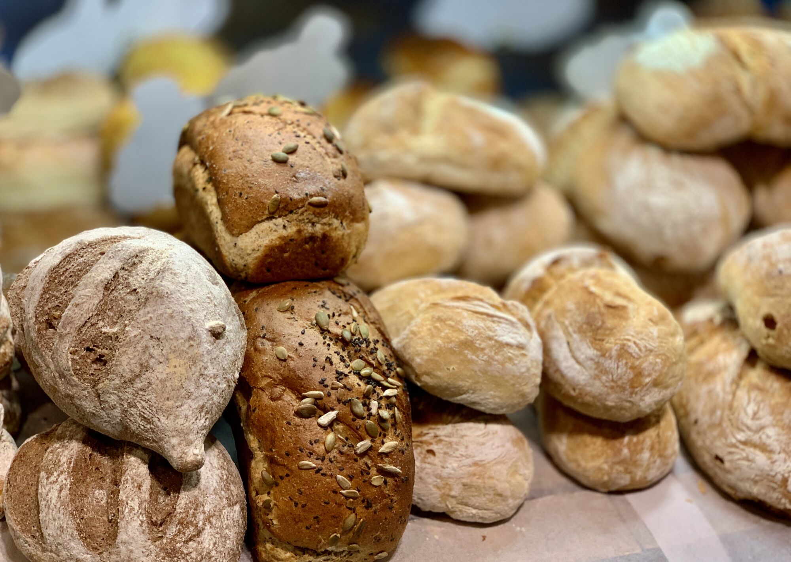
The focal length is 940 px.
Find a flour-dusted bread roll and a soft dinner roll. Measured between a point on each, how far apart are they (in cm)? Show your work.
Flour-dusted bread roll: at (132, 336), depth ≈ 63.1 cm
Soft dinner roll: at (445, 141), depth ≈ 92.6 cm
Difference across the image ≈ 28.7 cm
Depth difference = 92.6 - 63.1 = 29.5 cm
Total distance = √(difference across the image² + depth difference²) = √(28.7² + 29.5²) = 41.2 cm
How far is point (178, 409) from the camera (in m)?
0.636
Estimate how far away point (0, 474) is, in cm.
68.9
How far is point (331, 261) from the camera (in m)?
0.739
